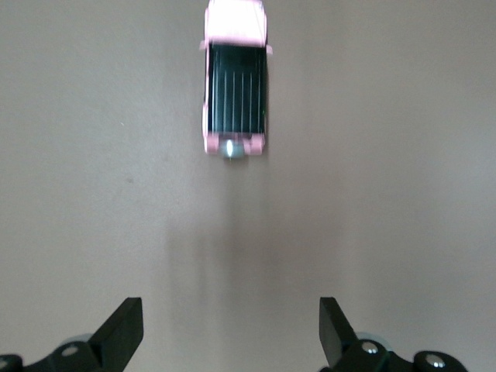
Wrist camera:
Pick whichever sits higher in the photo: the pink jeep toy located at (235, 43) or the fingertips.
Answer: the pink jeep toy located at (235, 43)
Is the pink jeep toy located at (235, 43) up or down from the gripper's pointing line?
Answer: up
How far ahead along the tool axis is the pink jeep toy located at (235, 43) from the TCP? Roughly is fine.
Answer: 9 cm
